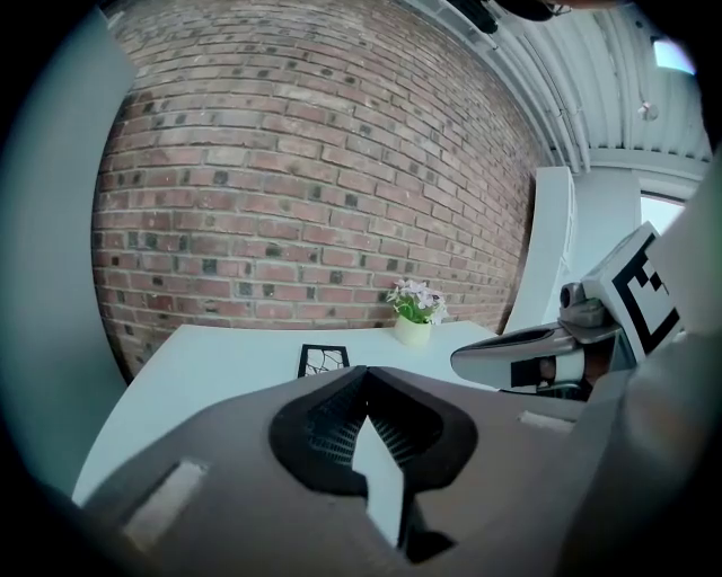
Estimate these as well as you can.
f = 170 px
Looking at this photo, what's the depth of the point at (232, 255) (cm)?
around 37.3 cm

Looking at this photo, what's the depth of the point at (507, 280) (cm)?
around 96.4 cm

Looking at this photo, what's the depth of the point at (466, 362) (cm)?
around 12.3 cm

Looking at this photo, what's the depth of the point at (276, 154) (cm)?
around 34.3 cm

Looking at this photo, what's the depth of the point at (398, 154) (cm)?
around 46.2 cm

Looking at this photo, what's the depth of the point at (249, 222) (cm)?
around 36.9 cm

